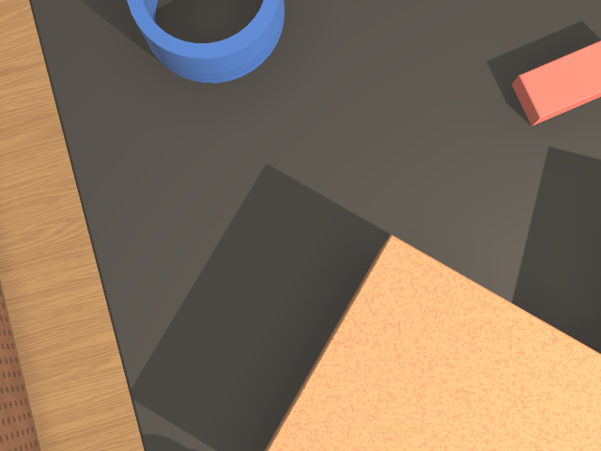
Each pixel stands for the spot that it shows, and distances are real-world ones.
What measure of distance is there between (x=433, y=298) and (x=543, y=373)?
68mm

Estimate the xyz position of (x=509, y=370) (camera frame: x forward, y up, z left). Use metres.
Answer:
(0.438, -0.075, -0.109)

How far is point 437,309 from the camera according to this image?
0.443 meters

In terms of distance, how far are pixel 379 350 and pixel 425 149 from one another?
0.152 metres

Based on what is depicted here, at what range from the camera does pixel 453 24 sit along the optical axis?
0.545 m

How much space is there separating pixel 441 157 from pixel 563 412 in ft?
0.579

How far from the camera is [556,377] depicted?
0.437m

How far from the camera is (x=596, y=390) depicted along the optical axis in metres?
0.436

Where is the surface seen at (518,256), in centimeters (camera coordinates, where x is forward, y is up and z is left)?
(52.4, -1.9, -13.6)

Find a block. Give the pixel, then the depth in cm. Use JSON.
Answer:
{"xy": [574, 79], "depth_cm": 51.8}

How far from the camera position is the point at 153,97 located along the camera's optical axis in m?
0.541

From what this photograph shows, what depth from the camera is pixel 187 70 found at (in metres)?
0.523

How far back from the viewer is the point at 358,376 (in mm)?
439

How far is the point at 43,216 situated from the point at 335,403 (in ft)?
3.354

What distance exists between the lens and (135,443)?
1.303 m
